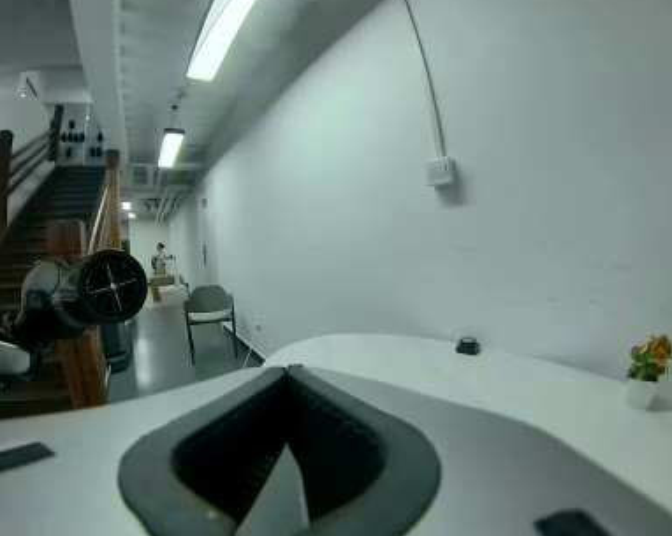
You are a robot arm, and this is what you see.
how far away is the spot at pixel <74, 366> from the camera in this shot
In this image, the depth of the spot at pixel <74, 366> is roughly 847 millimetres.
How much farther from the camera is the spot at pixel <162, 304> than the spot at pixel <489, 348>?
The distance from the camera to the spot at pixel <162, 304> exceeds that to the spot at pixel <489, 348> by 3590 millimetres.
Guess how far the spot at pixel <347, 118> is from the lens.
The camera is separated from the spot at pixel <347, 118> by 1188 millimetres.
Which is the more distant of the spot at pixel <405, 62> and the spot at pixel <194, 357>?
Between the spot at pixel <405, 62> and the spot at pixel <194, 357>, the object deeper in the scene is the spot at pixel <194, 357>.
